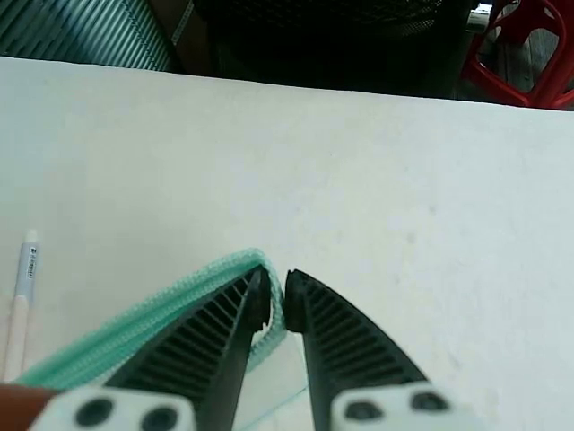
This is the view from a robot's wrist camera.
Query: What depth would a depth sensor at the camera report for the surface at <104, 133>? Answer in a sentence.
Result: The estimated depth of the surface at <104, 133> from the camera is 16.0 inches.
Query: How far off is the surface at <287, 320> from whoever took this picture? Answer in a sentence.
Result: The camera is separated from the surface at <287, 320> by 5.5 inches.
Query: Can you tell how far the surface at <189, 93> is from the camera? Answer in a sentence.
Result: The estimated depth of the surface at <189, 93> from the camera is 16.6 inches.
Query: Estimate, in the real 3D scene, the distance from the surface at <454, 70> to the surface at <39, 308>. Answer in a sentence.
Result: The direct distance between the surface at <454, 70> and the surface at <39, 308> works out to 28.3 inches.
